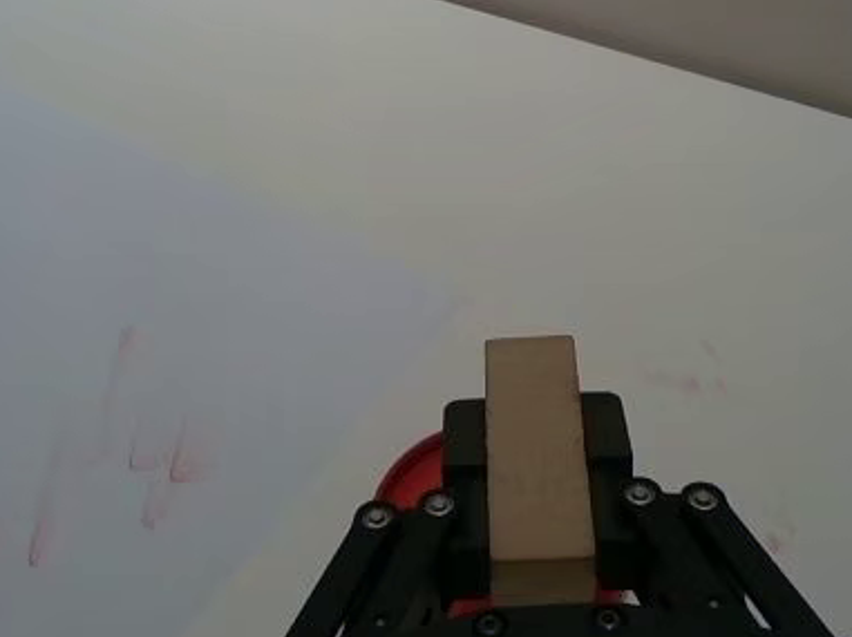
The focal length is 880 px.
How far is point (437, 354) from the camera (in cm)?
27.1
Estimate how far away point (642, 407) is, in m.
0.265
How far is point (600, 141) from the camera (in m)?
0.359
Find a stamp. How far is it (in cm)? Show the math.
Location: (535, 468)
Endpoints: (488, 472), (586, 468)
Apparent size = sqrt((586 - 488)**2 + (472 - 468)**2) = 98 px
Real size ~ 1.7 cm
Distance = focal length * real size / apparent size = 880 * 1.7 / 98 = 15.3 cm
